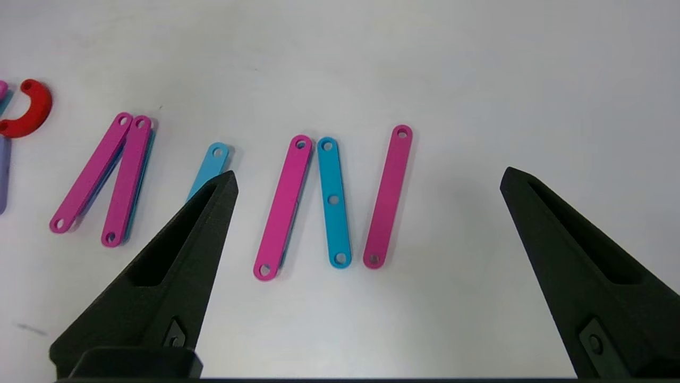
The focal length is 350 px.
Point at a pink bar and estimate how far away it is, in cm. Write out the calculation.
Location: (402, 133)
Edge pixels: (371, 268), (405, 125)
Apparent size = sqrt((405 - 371)^2 + (268 - 125)^2) = 147 px
Real size: about 12.7 cm
Distance from the camera = focal length * real size / apparent size = 350 * 12.7 / 147 = 30.2 cm
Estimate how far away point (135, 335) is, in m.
0.067
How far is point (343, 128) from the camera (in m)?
0.319
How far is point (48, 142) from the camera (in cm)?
35.9
